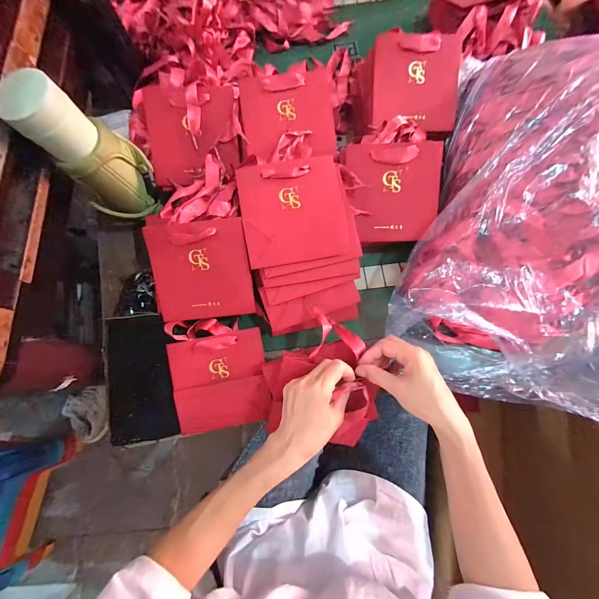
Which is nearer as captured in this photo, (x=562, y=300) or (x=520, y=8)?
(x=562, y=300)

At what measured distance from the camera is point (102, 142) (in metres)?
0.364

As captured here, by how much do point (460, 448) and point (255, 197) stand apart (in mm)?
391

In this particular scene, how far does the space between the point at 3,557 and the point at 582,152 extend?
1434 millimetres

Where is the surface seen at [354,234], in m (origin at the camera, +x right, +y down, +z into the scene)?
(0.077, -0.091, 0.381)

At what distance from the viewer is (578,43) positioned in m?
0.385

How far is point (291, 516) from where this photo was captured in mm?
417

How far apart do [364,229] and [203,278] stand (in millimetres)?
255

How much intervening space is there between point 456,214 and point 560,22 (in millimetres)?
597

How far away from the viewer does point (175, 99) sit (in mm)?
417

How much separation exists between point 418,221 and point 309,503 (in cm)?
47.8

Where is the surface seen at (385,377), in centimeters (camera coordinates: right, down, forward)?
(10.7, 9.8, 33.7)

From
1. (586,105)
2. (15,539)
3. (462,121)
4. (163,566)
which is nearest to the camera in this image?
(163,566)

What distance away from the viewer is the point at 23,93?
0.968ft

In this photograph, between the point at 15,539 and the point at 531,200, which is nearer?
the point at 531,200

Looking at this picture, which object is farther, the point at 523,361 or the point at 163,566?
the point at 523,361

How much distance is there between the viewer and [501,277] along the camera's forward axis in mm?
375

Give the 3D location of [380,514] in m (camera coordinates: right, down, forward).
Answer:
(0.127, 0.340, 0.429)

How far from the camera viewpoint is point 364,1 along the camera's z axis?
1.972 ft

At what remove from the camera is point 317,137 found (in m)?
0.424

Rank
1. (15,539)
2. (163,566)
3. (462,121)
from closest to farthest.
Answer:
(163,566) < (462,121) < (15,539)

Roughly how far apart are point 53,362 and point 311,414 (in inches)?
50.10

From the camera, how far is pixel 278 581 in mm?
348
